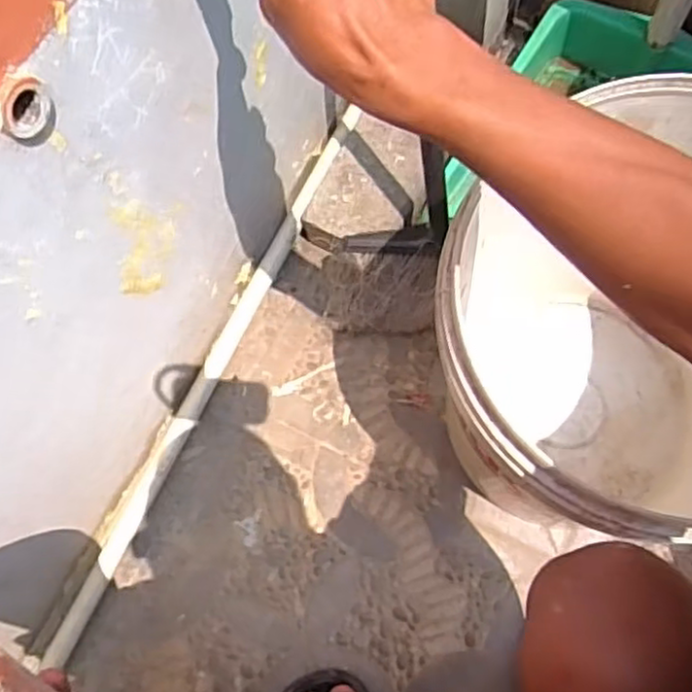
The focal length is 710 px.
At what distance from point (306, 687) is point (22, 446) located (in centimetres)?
36.1

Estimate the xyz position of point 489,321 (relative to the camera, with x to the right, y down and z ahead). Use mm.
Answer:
(171, -28, 829)

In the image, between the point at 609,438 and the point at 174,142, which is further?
the point at 609,438

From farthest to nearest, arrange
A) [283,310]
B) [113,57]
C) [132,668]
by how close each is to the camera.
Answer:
[283,310], [132,668], [113,57]

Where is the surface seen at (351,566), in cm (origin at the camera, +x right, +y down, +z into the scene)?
(0.7, 23.6, 74.4)

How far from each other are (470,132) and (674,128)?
0.273 metres

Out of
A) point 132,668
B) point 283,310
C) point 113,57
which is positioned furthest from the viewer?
point 283,310

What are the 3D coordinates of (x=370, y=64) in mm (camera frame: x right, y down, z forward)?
(13, -130, 337)

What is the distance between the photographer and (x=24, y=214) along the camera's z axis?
464mm

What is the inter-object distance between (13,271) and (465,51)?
31.7 cm

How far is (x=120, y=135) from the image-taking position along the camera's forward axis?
0.514 metres

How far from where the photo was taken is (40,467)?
605 mm

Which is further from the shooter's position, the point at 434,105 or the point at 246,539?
the point at 246,539

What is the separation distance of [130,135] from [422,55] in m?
0.268

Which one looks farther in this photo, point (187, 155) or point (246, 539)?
point (246, 539)

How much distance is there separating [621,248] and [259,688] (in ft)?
1.980

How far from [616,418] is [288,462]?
36.8cm

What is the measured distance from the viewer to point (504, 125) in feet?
1.062

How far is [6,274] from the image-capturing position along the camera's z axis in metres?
0.472

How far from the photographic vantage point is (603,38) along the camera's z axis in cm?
84.2

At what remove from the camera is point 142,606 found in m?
0.750

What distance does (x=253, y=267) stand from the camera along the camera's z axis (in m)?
0.815

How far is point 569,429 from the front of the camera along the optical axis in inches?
30.24
